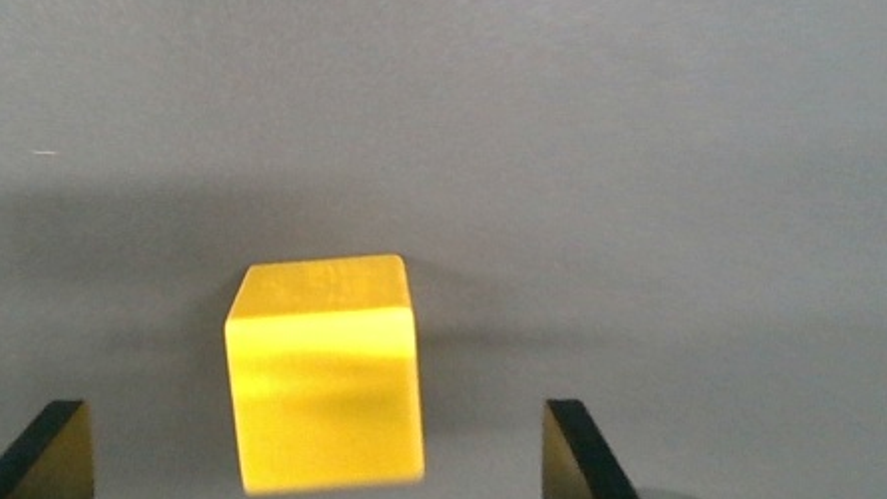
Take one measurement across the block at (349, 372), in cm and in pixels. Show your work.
Real span: about 4.6 cm
Edge pixels: (229, 382), (417, 367)
Apparent span = sqrt((417 - 229)^2 + (382 - 367)^2) = 189 px
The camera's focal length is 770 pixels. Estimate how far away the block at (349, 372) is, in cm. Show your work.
Distance from the camera = focal length * real span / apparent span = 770 * 4.6 / 189 = 18.7 cm
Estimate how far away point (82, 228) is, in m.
0.237
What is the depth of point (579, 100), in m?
0.235
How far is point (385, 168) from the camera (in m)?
0.237
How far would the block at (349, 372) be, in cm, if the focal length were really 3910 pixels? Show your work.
Distance from the camera = focal length * real span / apparent span = 3910 * 4.6 / 189 = 95.2 cm
